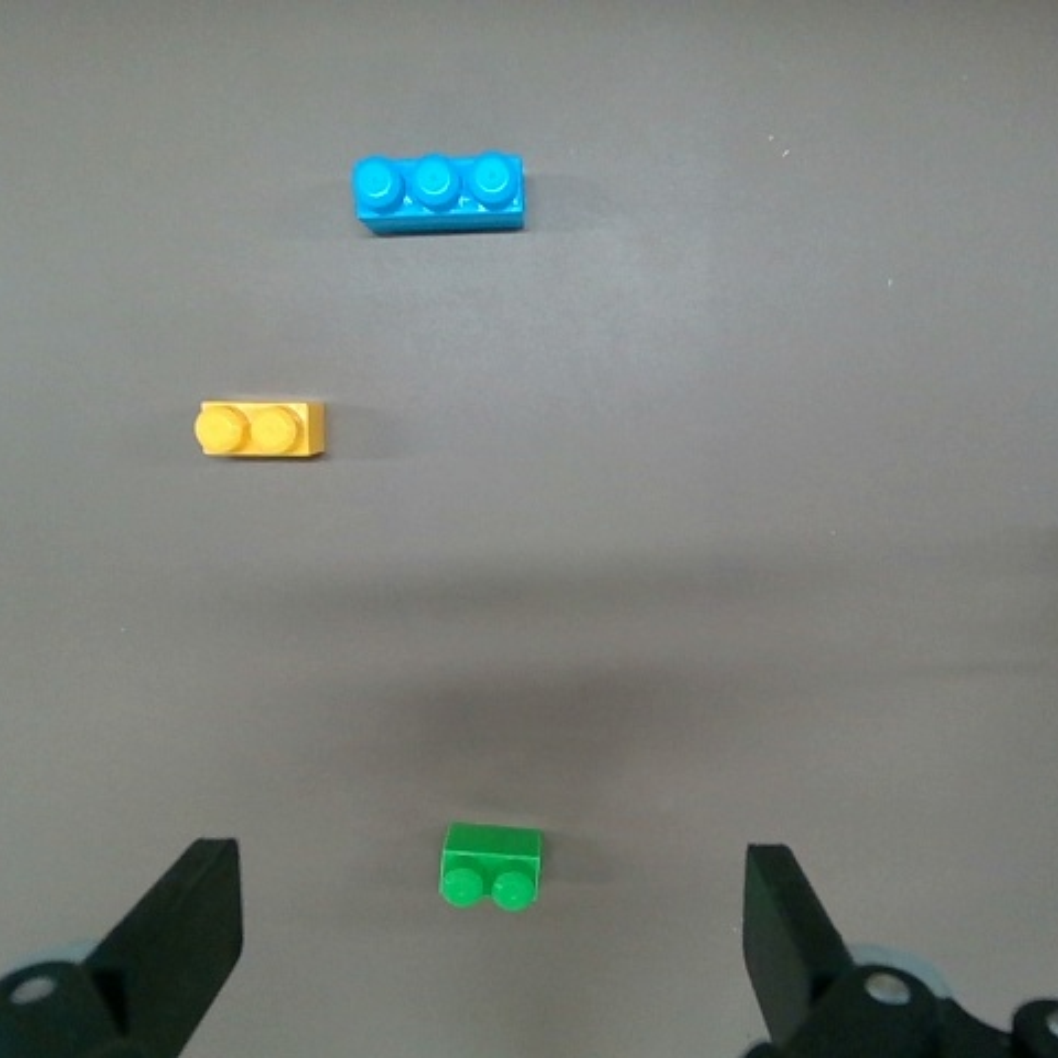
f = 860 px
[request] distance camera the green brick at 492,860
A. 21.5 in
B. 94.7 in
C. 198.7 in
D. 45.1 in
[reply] A
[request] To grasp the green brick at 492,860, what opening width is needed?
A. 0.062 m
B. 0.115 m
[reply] A
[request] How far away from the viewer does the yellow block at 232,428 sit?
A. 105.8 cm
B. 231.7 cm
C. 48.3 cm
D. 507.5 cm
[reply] C
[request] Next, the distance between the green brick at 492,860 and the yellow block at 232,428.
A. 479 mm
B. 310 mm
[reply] B
